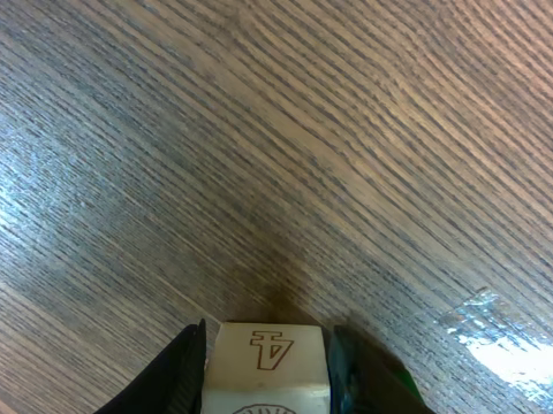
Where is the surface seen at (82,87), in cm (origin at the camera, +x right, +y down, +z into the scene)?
(-5.5, -3.4, 10.3)

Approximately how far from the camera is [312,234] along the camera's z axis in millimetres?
108

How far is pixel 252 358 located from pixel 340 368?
0.082ft

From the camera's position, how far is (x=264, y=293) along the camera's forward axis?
0.369ft

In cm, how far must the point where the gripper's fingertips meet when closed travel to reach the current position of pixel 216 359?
1.4

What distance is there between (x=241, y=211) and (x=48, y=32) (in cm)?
7.2

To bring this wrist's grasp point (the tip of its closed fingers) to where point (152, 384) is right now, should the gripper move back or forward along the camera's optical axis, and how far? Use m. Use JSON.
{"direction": "back", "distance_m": 0.032}

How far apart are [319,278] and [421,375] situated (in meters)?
0.04

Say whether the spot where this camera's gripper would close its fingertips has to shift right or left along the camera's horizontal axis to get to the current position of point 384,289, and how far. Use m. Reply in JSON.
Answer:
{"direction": "right", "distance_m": 0.034}

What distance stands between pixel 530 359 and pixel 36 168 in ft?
0.52

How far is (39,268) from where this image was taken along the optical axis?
11.4cm

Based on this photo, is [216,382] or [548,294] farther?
[548,294]

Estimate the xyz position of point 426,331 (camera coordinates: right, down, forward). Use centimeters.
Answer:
(4.5, 3.7, 11.3)

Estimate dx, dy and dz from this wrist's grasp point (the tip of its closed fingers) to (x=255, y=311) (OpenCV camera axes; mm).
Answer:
(-4, -3, 19)

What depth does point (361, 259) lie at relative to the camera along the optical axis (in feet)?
0.36

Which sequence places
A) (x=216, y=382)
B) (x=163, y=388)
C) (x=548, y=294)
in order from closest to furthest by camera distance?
1. (x=163, y=388)
2. (x=216, y=382)
3. (x=548, y=294)

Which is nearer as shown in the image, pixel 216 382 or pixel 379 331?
pixel 216 382

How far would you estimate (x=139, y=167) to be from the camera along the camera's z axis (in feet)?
0.35

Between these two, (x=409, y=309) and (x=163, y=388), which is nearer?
(x=163, y=388)

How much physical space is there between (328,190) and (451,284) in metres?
0.04

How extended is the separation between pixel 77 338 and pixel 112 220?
0.139ft

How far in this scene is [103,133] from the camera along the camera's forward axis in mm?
105

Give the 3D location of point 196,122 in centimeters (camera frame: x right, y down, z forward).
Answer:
(-2.2, -2.4, 10.4)

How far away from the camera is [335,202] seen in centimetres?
10.6

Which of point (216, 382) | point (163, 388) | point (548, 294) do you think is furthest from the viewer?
point (548, 294)

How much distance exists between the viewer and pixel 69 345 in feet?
0.39

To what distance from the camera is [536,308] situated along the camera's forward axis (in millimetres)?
110
